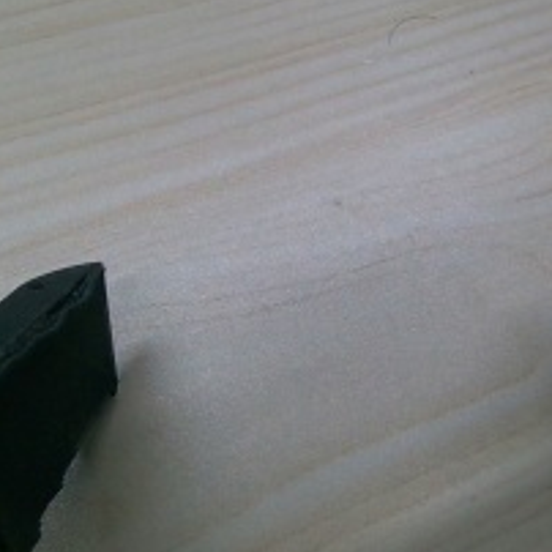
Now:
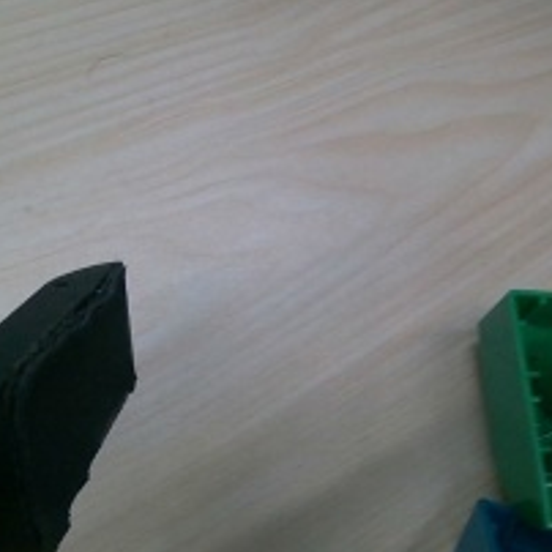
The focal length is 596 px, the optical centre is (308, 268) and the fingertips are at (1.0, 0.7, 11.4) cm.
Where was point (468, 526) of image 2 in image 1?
out of view
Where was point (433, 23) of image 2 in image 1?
out of view
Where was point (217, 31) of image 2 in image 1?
out of view
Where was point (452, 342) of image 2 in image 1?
out of view
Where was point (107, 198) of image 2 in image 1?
[439, 192]
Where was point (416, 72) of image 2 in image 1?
out of view
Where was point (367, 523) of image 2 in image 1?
out of view
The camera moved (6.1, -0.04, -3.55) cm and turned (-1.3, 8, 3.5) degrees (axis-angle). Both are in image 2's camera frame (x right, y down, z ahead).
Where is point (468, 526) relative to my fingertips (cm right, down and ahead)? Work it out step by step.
In image 1: out of view, so can't triangulate
Depth ≈ 12.0 cm
Right of the camera = (x - centre x) × depth / focal length = (468 - 308) × 12.0 / 596 = 3.2 cm
Down from the camera = (y - centre y) × depth / focal length = (526 - 268) × 12.0 / 596 = 5.2 cm
From the fingertips = (right, down, depth) - fingertips = (3.2, 5.2, 12.0) - (1.0, 0.7, 11.4) = (2.2, 4.5, 0.6) cm
Is that point where the fingertips would close? no
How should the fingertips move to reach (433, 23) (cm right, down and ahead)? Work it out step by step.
In image 1: out of view, so can't triangulate
Depth ≈ 19.9 cm
Right of the camera = (x - centre x) × depth / focal length = (433 - 308) × 19.9 / 596 = 4.2 cm
Down from the camera = (y - centre y) × depth / focal length = (23 - 268) × 19.9 / 596 = -8.2 cm
From the fingertips = (right, down, depth) - fingertips = (4.2, -8.2, 19.9) - (1.0, 0.7, 11.4) = (3.2, -8.9, 8.5) cm
Is that point where the fingertips would close? no
